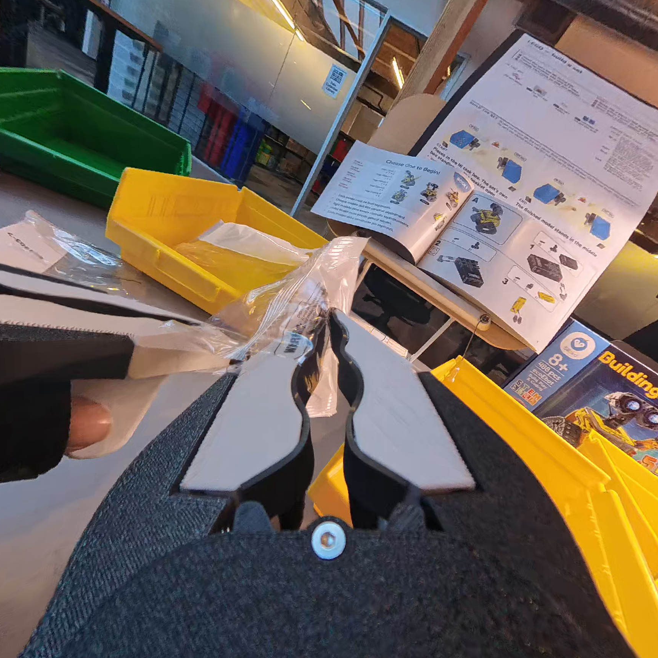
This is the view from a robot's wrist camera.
1. what is distance of the surface at x=211, y=106 to the camera
About 4.41m
2. Which sits further from the lens, the surface at x=297, y=114 or the surface at x=502, y=371?
The surface at x=297, y=114
3. How far is the surface at x=505, y=7 from me, looking through this camera?
About 2.94m
